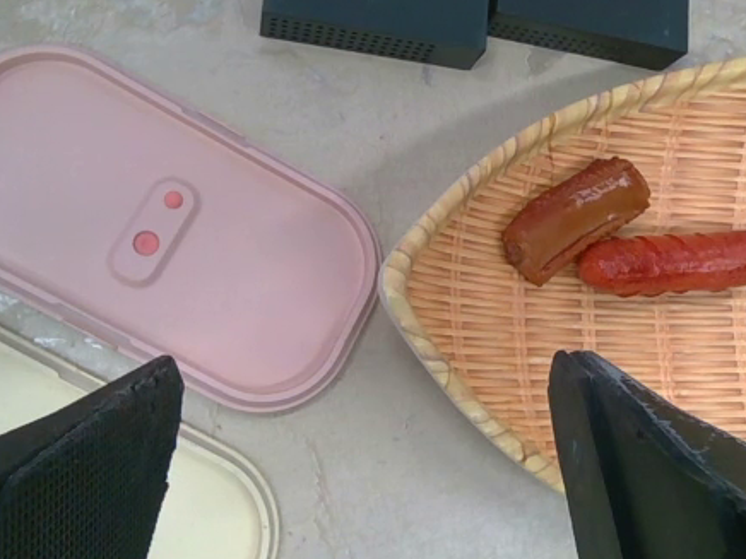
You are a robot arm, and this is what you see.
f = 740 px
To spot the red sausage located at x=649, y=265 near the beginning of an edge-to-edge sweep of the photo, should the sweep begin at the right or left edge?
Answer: right
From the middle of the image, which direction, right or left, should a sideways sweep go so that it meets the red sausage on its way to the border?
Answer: right
